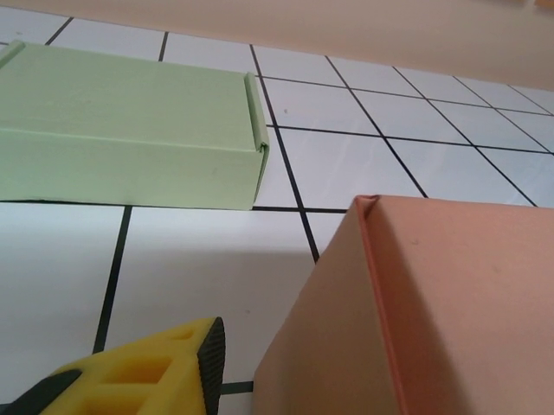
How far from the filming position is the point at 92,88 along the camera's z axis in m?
0.190

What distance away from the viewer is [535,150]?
1.159 ft

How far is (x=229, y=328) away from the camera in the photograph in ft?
0.478

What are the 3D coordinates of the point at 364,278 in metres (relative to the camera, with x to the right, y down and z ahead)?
(0.017, 0.013, 0.065)

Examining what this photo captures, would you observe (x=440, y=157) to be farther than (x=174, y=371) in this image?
Yes

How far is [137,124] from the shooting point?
0.173 meters

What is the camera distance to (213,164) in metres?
0.178

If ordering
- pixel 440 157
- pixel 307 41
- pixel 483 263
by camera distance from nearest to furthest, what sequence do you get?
pixel 483 263 < pixel 440 157 < pixel 307 41

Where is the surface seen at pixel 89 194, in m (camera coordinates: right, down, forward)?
(-0.097, -0.008, 0.178)

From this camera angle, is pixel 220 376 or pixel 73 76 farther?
pixel 73 76

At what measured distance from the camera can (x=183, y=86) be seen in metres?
0.215

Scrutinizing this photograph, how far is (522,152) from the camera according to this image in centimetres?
34.3

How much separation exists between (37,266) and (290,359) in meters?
0.121

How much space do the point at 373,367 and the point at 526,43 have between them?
0.657 metres

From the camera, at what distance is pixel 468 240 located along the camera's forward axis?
6.5 cm

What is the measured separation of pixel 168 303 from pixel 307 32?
1.398 feet

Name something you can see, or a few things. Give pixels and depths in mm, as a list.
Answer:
- pink paper box (450,303): 53 mm

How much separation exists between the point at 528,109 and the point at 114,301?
1.754ft
